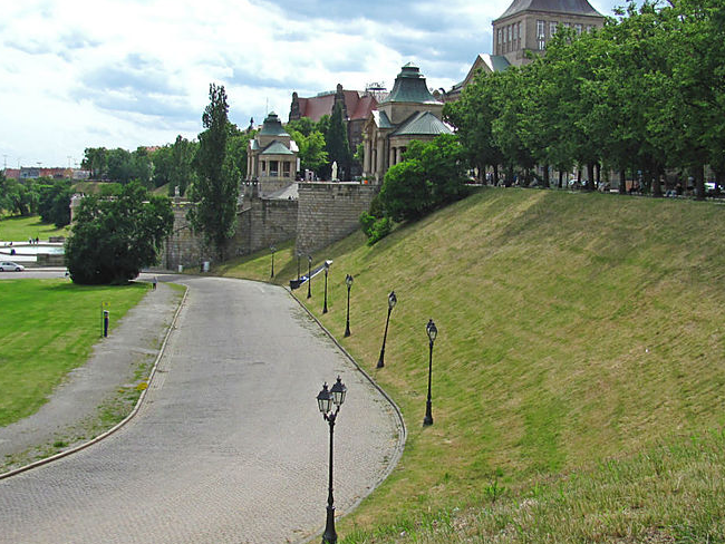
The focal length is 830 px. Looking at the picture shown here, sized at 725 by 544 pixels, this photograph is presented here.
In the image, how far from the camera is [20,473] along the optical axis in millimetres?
19676

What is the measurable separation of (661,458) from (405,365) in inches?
731

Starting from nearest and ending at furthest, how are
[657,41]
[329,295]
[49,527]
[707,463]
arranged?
[707,463] < [49,527] < [657,41] < [329,295]

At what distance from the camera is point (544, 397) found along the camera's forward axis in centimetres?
2272

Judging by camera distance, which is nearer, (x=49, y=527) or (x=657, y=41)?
(x=49, y=527)

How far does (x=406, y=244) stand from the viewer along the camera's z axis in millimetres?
55442

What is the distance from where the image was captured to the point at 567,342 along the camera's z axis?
86.6 feet

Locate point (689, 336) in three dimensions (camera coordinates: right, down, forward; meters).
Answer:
(8.82, 1.73, 22.21)

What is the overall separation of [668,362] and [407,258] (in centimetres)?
3053

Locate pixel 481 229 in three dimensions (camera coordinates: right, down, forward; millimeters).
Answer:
(7037, -2543, 49074)

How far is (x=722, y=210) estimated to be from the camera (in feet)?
105

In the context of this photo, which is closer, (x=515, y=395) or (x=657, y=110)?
(x=515, y=395)

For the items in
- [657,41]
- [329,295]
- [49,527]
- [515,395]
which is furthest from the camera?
[329,295]

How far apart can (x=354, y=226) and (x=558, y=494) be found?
207 ft

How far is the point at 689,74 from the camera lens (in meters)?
31.6

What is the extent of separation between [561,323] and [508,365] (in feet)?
9.47

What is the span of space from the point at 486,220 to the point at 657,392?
3148 cm

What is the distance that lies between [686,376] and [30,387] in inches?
818

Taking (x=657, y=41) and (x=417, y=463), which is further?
(x=657, y=41)

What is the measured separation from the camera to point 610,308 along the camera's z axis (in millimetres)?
27335

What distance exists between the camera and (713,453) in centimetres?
1200

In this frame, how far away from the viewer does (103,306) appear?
50.1 m

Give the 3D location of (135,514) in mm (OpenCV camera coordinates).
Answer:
(-4560, 4879, 17022)
